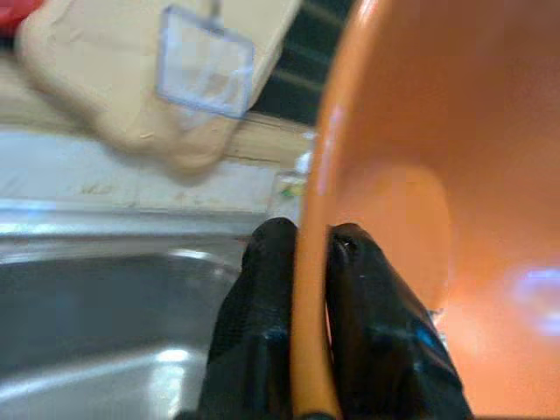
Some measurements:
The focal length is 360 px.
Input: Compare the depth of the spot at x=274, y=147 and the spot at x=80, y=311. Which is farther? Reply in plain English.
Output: The spot at x=274, y=147 is the farther one.
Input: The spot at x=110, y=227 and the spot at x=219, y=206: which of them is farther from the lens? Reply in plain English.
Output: The spot at x=219, y=206 is the more distant one.
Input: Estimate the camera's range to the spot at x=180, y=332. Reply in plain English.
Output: Close to 45.1 cm.
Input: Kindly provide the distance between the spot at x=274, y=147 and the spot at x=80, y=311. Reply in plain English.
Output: Looks like 35.0 cm.
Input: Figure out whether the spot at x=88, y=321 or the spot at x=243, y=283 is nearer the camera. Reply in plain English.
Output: Closer: the spot at x=243, y=283
